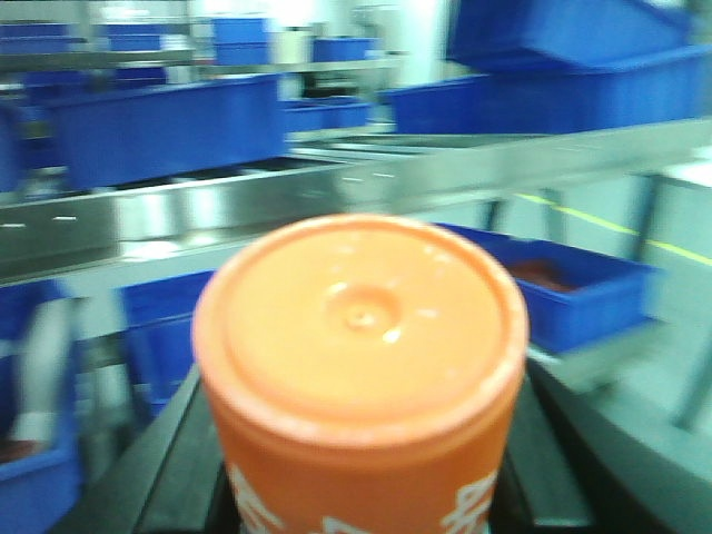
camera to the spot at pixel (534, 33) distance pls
approx. 1208 mm
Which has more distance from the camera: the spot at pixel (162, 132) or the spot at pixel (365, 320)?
the spot at pixel (162, 132)
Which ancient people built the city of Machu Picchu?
The Inca built Machu Picchu.
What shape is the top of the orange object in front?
Round, like a disc
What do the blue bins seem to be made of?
They seem to be made of plastic.
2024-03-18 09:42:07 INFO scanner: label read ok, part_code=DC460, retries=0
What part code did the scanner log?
The scanner logged part code DC460.
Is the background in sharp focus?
No, the background is blurry.
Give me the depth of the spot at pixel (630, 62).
approx. 1236 mm
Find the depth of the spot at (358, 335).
approx. 78 mm
